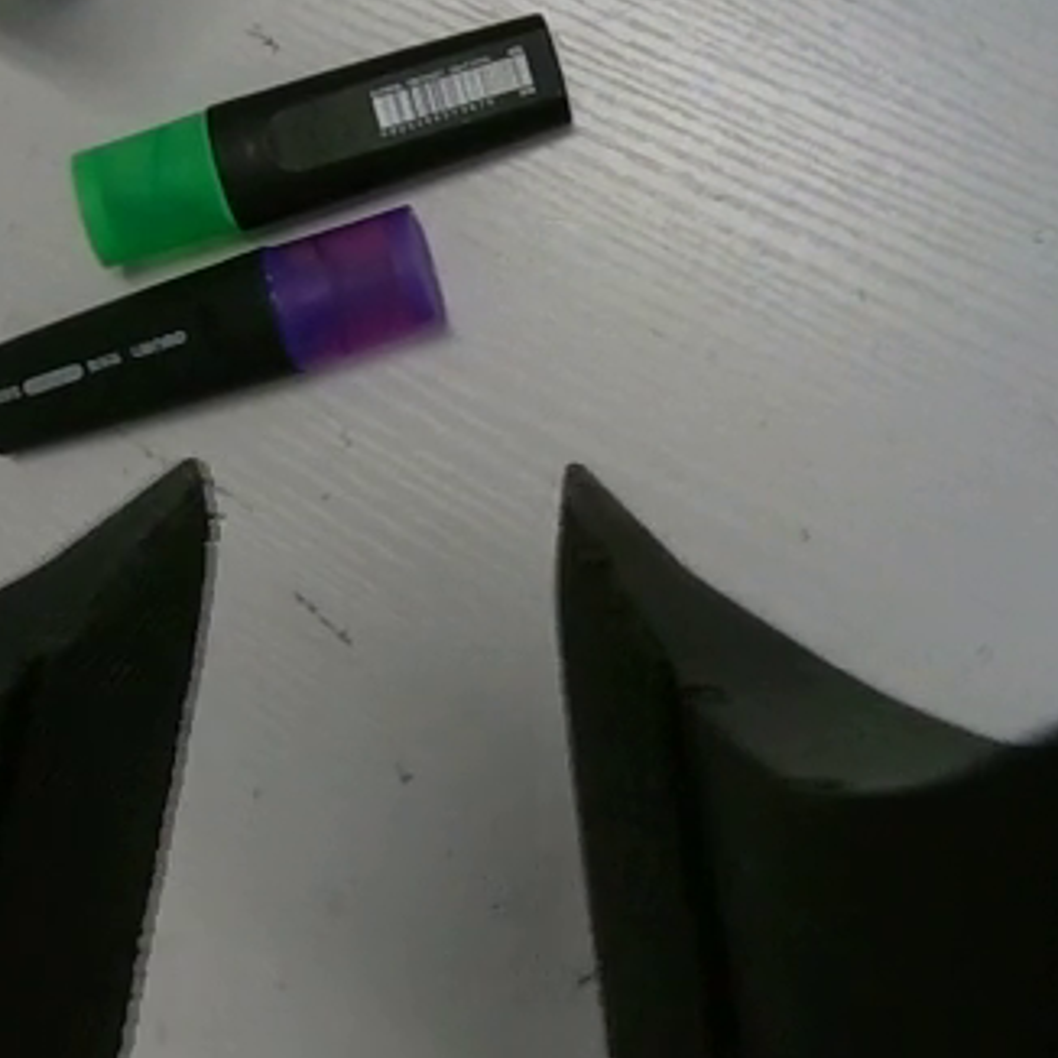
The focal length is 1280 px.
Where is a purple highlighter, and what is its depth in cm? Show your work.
Position in the image: (300, 306)
Opposite edges: (186, 278), (220, 393)
Size in the image = √((220 − 186)² + (393 − 278)²) = 120 px
Physical size ≈ 2.5 cm
Distance = focal length × physical size / size in the image = 1280 × 2.5 / 120 = 26.7 cm
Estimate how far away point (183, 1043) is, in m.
0.28
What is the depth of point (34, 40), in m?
0.28
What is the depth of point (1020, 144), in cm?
24.8
